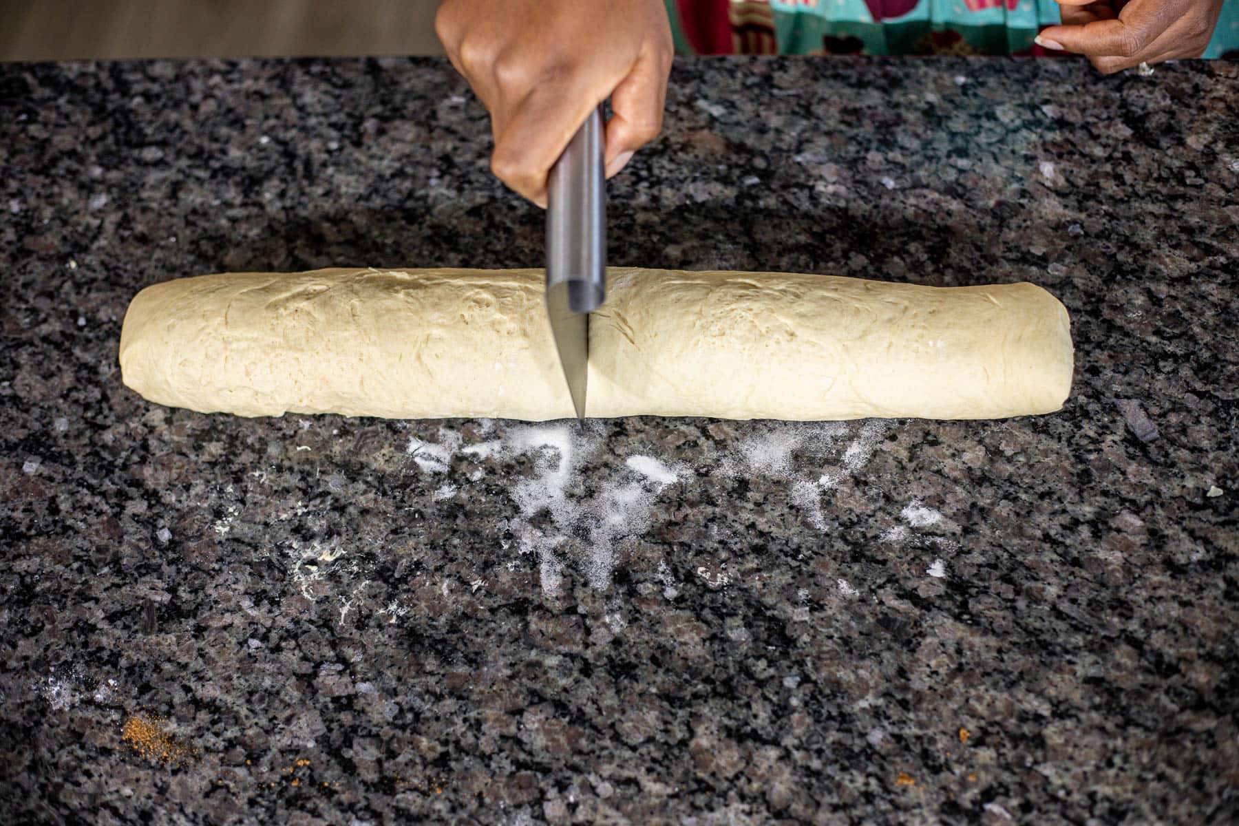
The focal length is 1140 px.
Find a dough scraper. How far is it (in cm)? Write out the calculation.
Pixel: (576, 252)
Endpoints: (576, 415), (594, 111)
Apparent size = sqrt((594 - 576)^2 + (415 - 111)^2) = 305 px
Physical size: about 12.6 cm
Depth = focal length * physical size / apparent size = 1140 * 12.6 / 305 = 47.1 cm
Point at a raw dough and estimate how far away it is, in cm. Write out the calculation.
Pixel: (626, 350)
Endpoints: (120, 342), (1065, 350)
Apparent size = sqrt((1065 - 120)^2 + (350 - 342)^2) = 945 px
Physical size: about 48.1 cm
Depth = focal length * physical size / apparent size = 1140 * 48.1 / 945 = 58.0 cm
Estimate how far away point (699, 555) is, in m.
0.596
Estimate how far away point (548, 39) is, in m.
0.499
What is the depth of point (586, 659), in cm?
57.9
